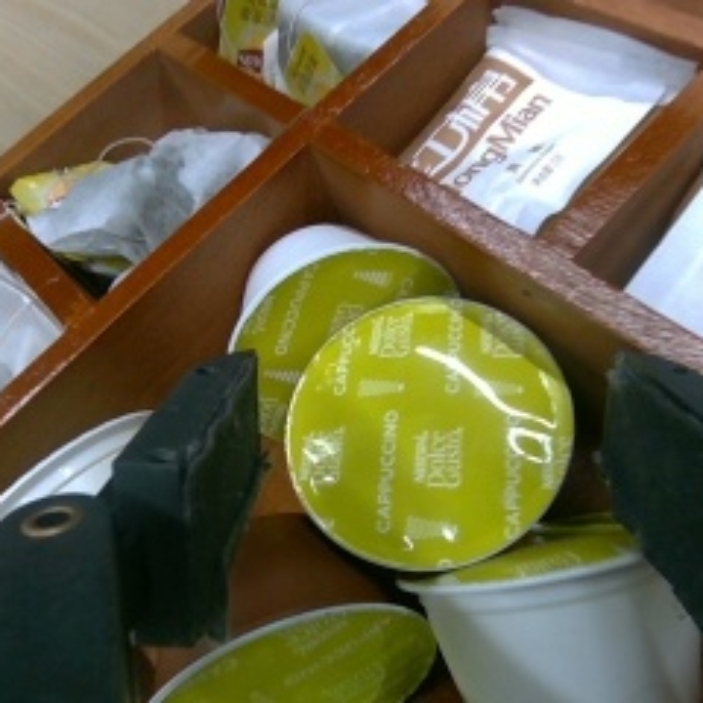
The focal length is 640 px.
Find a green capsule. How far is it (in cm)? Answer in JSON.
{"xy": [426, 432], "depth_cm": 11.0}
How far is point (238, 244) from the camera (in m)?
0.139
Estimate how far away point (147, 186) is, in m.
0.145
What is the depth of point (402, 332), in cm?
12.2
